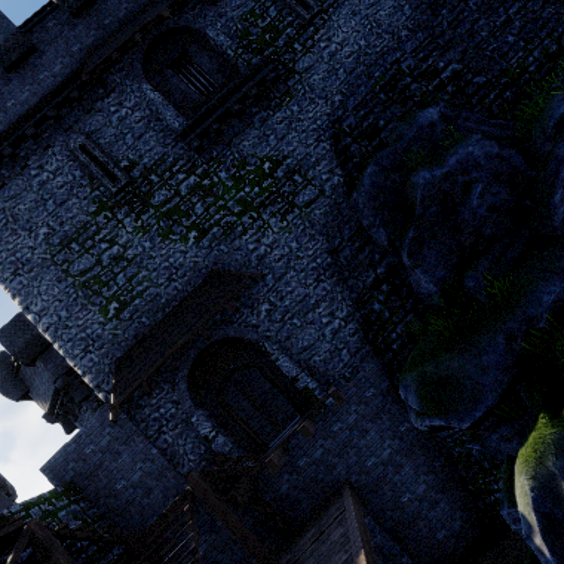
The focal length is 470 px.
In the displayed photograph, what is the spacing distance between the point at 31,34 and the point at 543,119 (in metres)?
17.3

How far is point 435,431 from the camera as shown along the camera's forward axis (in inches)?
434

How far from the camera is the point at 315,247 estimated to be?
16.0 m

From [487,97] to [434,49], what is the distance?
2.63 metres

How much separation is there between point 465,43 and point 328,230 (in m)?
8.22

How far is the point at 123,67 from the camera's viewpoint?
59.0 ft

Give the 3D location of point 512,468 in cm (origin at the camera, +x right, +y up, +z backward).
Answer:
(496, -400, -963)

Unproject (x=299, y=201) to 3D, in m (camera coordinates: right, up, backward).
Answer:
(0.65, 2.74, -16.42)

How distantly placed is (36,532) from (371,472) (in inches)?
358

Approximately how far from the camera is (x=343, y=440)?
576 inches

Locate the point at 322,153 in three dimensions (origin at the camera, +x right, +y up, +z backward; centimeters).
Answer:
(148, 444, -1667)

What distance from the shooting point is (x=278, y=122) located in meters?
17.0

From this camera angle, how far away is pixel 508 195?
1161 cm

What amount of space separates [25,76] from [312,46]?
10.1 metres

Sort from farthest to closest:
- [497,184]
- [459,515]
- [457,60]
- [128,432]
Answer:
[457,60], [128,432], [459,515], [497,184]

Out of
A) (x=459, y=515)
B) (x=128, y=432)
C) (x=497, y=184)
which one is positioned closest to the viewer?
(x=497, y=184)

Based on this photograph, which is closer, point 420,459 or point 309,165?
point 420,459

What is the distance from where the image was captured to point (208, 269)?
53.2 ft

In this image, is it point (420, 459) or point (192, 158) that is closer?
point (420, 459)

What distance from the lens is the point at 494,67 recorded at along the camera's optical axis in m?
16.0

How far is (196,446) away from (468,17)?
17376 mm

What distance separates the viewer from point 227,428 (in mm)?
15910

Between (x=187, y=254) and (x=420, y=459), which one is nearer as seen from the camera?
(x=420, y=459)
